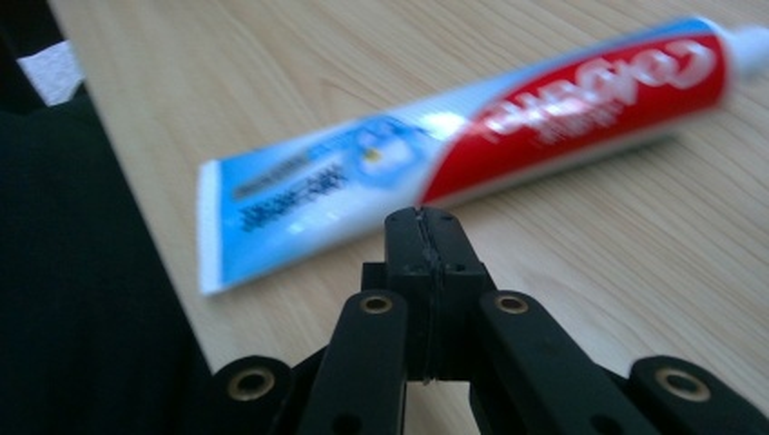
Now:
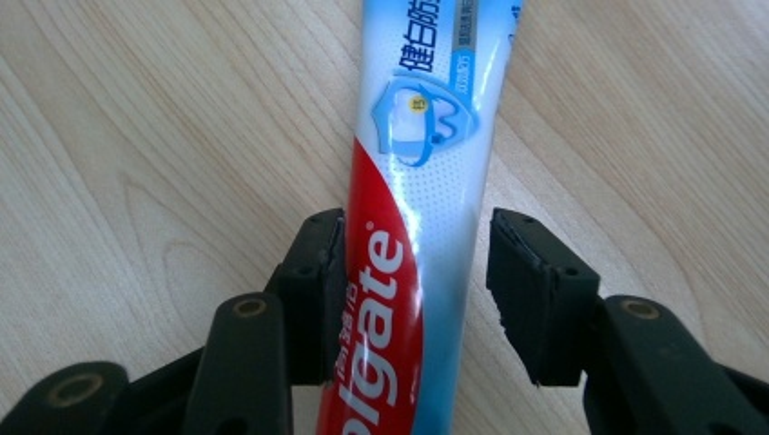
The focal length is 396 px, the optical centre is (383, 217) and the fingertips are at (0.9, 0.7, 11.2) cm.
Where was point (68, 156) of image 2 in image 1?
[284, 73]
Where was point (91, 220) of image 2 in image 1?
[296, 106]
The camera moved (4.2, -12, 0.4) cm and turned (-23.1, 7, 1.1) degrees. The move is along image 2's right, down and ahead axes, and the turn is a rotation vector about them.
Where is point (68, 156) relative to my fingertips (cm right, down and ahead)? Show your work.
Same point in image 1: (284, 73)
Lens distortion: small
Without the rotation = (284, 73) rotated by (23.1, -7, -1.1) degrees = (186, -164)
Parallax in y = -164 - 156 = -320 px
Pixels from centre = -164 - 217 = -381 px
Depth = (focal length * move down - pixels from centre * move ahead) / parallax = (396 * (-12) - (-381) * 0.4) / (-320) = (-4752 - (-152.4)) / (-320) = -4599.6 / (-320) = 14.4 cm
Right of the camera = (x - centre x) * depth / focal length = (68 - 383) * 14.4 / 396 = -11.5 cm
Down from the camera = (y - centre y) * depth / focal length = (156 - 217) * 14.4 / 396 = -2.2 cm
Offset = (right, down, depth) - fingertips = (-11.5, -2.2, 14.4) - (0.9, 0.7, 11.2) = (-12.4, -2.9, 3.2) cm
Between the fingers? no
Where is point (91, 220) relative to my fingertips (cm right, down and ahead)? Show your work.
Same point in image 1: (296, 106)
Lens distortion: small
Without the rotation = (296, 106) rotated by (23.1, -7, -1.1) degrees = (210, -108)
Parallax in y = -108 - 220 = -328 px
Pixels from centre = -108 - 217 = -325 px
Depth = (focal length * move down - pixels from centre * move ahead) / parallax = (396 * (-12) - (-325) * 0.4) / (-328) = (-4752 - (-130)) / (-328) = -4622 / (-328) = 14.1 cm
Right of the camera = (x - centre x) * depth / focal length = (91 - 383) * 14.1 / 396 = -10.4 cm
Down from the camera = (y - centre y) * depth / focal length = (220 - 217) * 14.1 / 396 = 0.1 cm
Offset = (right, down, depth) - fingertips = (-10.4, 0.1, 14.1) - (0.9, 0.7, 11.2) = (-11.3, -0.6, 2.9) cm
Between the fingers? no
